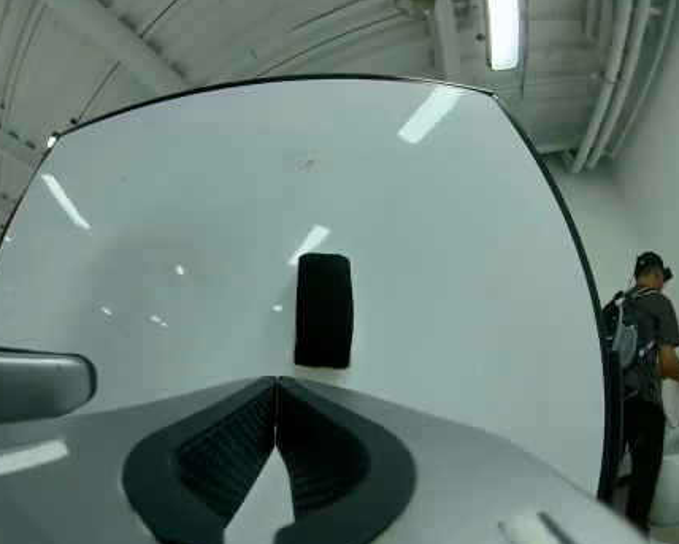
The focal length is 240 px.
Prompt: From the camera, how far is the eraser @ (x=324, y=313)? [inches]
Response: 8.7 inches

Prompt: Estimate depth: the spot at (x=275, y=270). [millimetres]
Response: 254 millimetres

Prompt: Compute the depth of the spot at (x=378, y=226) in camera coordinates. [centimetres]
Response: 28.4 centimetres

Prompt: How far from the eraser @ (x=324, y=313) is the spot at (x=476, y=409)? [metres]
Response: 0.190 metres

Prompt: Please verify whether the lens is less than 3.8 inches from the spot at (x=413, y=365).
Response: no

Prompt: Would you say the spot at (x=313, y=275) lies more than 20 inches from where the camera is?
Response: no

